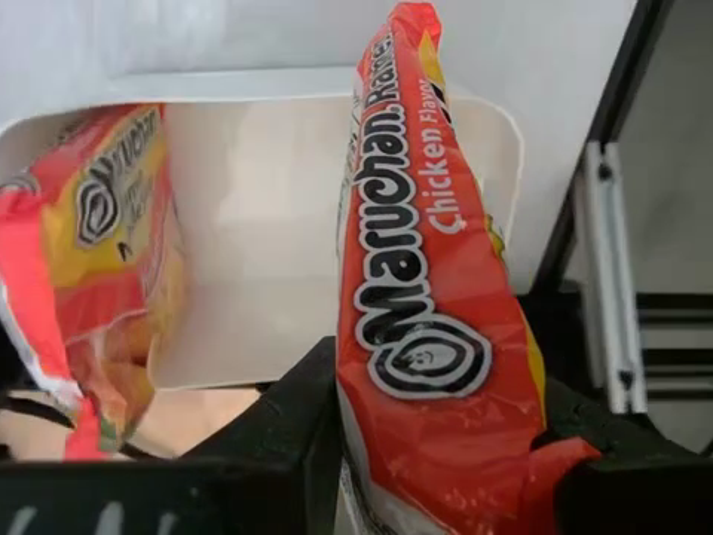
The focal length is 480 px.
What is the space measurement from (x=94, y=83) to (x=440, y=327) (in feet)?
0.78

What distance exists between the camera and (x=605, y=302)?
0.26 metres

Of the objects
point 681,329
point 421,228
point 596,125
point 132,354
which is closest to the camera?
point 421,228

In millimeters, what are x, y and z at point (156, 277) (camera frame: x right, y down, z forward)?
(-97, 5, 237)

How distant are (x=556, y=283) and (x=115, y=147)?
0.25 meters

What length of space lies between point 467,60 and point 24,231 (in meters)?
0.21

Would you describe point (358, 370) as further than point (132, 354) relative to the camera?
No

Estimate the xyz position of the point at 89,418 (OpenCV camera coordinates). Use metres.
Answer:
(-0.102, 0.057, 0.184)

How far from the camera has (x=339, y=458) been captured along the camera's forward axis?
0.08 metres

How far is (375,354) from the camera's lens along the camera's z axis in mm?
68

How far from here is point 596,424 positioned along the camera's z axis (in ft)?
0.21

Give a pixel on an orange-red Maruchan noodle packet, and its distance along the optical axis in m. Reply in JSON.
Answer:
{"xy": [430, 297], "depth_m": 0.073}

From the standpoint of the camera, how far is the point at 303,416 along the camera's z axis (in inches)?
2.61

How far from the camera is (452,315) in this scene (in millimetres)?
71

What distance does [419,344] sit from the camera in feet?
0.22

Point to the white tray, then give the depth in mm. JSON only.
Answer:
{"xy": [259, 223], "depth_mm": 284}

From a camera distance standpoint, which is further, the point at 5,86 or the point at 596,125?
the point at 596,125

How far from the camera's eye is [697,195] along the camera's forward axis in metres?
0.31
